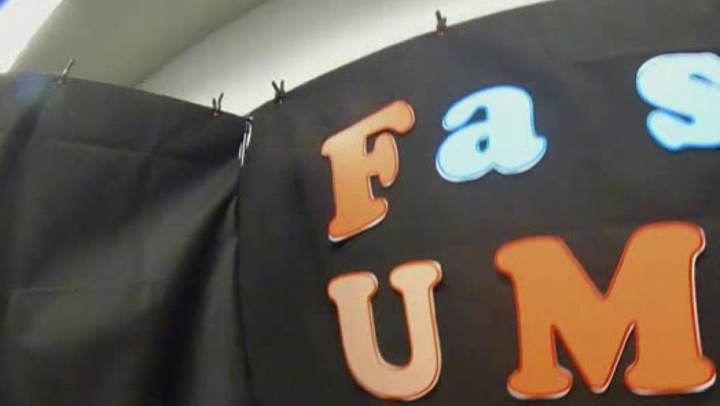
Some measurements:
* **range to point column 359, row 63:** 1268 millimeters.
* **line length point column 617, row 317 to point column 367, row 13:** 1333 millimeters.
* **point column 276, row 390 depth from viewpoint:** 1099 millimeters.
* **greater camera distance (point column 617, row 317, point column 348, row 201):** Point column 348, row 201.
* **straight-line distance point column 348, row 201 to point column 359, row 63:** 483 millimeters.
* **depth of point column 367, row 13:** 1433 millimeters.
